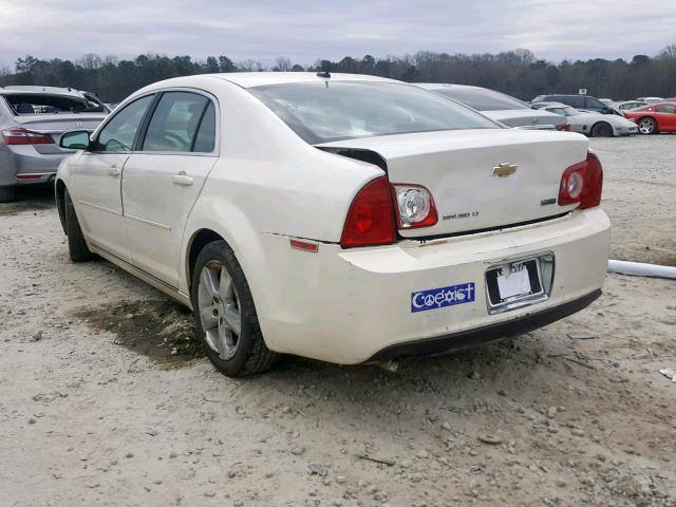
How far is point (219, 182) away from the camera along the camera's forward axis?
3307 millimetres

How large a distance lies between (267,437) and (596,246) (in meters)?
1.78

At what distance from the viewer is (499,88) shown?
206ft

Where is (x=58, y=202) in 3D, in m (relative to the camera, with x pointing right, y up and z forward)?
(-2.48, 0.46, 6.00)

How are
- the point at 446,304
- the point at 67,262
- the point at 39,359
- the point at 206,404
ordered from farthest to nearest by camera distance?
the point at 67,262 > the point at 39,359 > the point at 206,404 > the point at 446,304

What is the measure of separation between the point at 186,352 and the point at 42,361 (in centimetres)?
78

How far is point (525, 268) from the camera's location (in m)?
2.96

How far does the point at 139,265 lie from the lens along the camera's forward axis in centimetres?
434

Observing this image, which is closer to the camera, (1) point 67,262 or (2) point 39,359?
(2) point 39,359

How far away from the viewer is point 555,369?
350 centimetres

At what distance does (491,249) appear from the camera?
2.83 m

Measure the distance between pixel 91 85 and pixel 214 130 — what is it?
27.7 metres

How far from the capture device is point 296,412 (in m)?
3.10

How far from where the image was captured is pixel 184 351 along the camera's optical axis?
3.89 meters

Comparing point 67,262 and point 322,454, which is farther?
point 67,262

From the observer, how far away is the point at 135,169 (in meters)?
4.16

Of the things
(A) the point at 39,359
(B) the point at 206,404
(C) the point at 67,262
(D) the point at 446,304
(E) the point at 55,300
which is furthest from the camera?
(C) the point at 67,262

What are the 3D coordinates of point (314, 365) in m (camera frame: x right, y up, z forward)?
(-0.12, -0.59, 3.54)

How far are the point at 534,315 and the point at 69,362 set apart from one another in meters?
2.51

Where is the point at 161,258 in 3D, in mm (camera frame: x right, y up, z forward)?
(-1046, -28, 3988)

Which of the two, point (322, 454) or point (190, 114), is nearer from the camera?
point (322, 454)

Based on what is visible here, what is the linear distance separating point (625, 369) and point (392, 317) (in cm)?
160

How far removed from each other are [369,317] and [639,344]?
198cm
